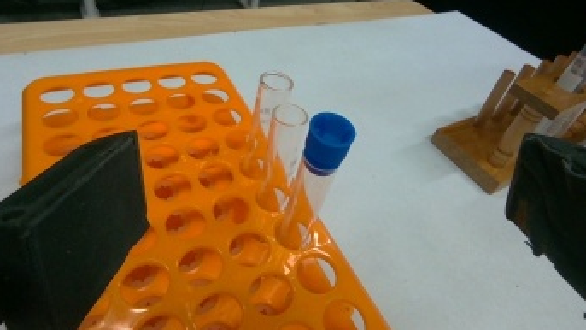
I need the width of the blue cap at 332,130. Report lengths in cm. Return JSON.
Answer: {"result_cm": 1.4}
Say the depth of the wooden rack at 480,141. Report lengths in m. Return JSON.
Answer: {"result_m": 0.317}
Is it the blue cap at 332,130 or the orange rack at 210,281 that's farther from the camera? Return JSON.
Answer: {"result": "orange rack"}
